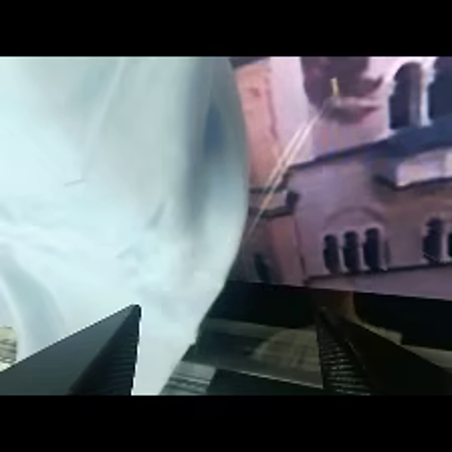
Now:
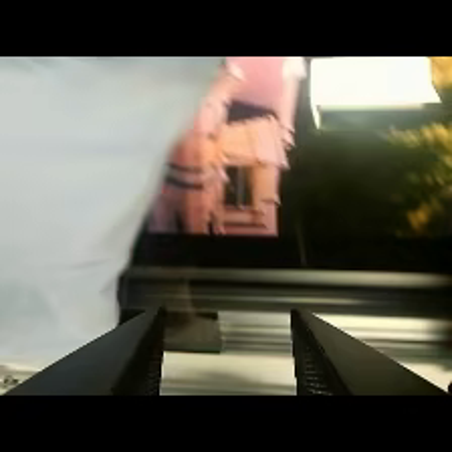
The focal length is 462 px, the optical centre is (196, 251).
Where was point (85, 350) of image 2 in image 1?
on the gripper
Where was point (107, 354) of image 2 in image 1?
on the gripper
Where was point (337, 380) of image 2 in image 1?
on the gripper
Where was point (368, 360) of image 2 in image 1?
on the gripper
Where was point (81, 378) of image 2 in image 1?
on the gripper
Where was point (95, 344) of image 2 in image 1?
on the gripper
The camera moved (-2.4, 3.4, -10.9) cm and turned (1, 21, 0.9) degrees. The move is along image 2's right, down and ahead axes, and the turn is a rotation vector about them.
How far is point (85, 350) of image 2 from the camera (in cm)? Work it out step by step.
Match in image 1: it moves with the camera, so can't triangulate
Depth ≈ 12.0 cm
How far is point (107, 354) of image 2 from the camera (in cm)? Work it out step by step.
Match in image 1: it moves with the camera, so can't triangulate
Depth ≈ 11.8 cm
